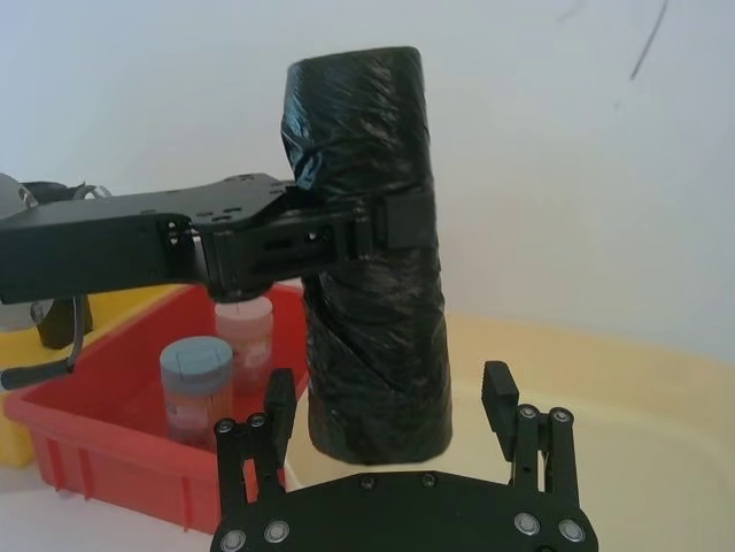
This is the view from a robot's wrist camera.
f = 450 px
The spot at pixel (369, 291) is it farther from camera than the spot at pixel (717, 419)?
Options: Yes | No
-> No
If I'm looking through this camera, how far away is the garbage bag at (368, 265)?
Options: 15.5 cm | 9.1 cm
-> 15.5 cm
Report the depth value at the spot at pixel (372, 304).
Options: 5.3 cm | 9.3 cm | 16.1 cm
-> 16.1 cm
